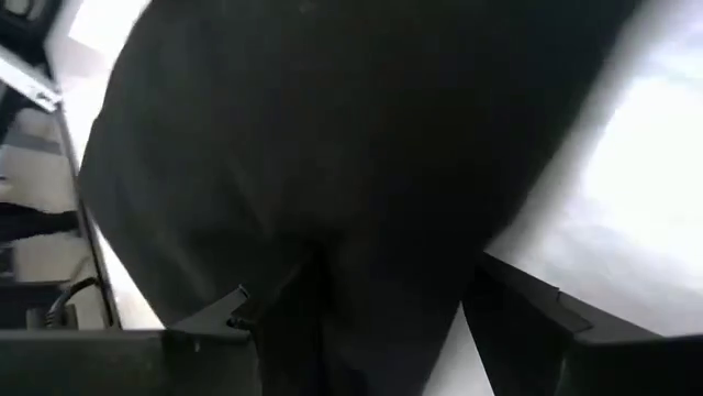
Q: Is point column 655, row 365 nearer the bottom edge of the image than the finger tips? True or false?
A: True.
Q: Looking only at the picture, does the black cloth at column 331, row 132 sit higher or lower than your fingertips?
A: Higher.
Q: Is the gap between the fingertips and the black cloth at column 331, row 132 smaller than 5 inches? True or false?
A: True.
